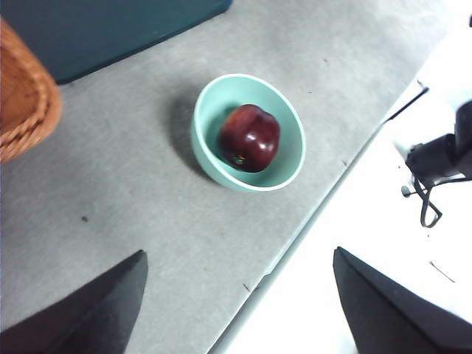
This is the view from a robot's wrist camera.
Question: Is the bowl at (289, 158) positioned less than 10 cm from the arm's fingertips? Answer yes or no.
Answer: no

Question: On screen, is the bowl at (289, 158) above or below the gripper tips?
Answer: above

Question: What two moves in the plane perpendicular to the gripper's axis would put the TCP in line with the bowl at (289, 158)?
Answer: 4.8 cm right, 3.1 cm down

